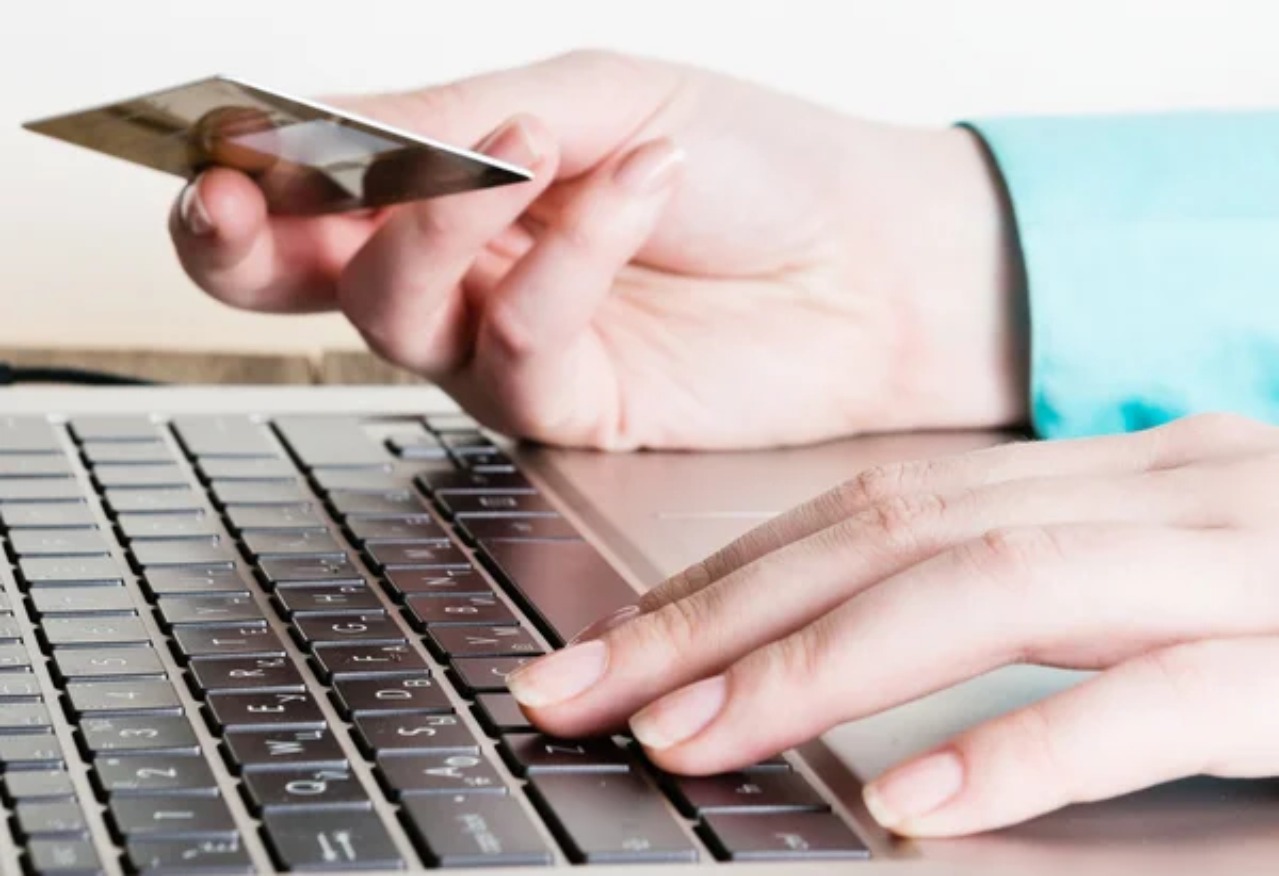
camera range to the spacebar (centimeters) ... 49
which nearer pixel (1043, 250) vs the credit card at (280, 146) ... credit card at (280, 146)
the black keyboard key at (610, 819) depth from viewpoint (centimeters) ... 40
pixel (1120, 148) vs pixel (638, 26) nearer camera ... pixel (1120, 148)
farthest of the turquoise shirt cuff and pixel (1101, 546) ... turquoise shirt cuff
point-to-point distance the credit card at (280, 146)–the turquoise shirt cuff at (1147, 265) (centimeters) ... 19
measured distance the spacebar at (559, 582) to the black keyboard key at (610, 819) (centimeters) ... 10
